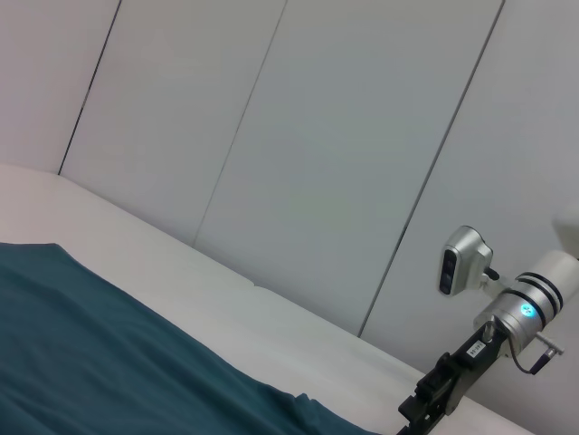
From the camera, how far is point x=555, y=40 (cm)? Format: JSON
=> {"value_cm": 84.9}
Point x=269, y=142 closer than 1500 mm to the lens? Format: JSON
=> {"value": true}
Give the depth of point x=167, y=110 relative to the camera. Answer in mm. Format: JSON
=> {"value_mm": 1129}
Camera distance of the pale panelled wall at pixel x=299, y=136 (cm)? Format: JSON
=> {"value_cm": 101.4}
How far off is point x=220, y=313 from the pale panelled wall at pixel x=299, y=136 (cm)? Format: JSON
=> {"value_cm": 40.2}
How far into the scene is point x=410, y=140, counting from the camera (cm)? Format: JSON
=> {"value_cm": 93.2}
